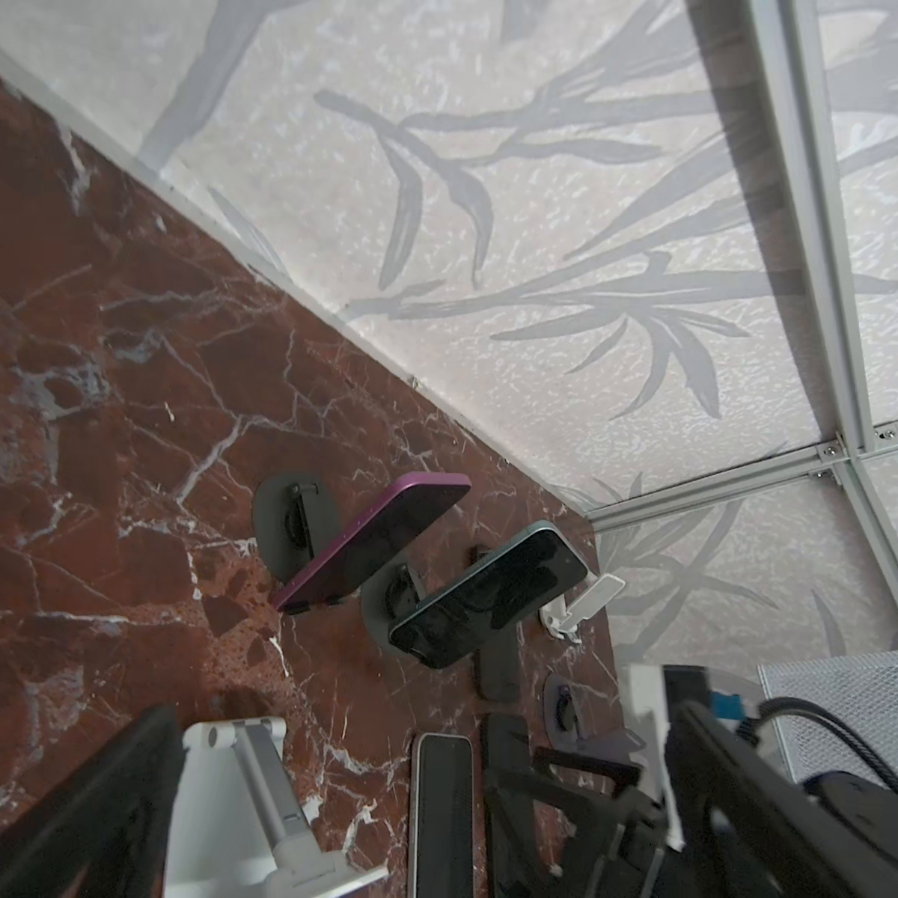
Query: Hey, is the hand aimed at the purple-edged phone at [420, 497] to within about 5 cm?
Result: no
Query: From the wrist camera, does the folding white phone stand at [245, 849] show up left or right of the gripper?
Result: left
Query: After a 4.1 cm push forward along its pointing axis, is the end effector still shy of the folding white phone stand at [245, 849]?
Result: yes
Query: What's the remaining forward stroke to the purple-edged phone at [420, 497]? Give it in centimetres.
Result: roughly 19.0 cm
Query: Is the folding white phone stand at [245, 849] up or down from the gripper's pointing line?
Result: down
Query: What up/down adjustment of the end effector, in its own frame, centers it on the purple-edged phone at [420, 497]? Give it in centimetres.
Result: down by 6.9 cm
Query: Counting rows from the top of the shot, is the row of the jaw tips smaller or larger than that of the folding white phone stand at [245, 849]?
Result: smaller
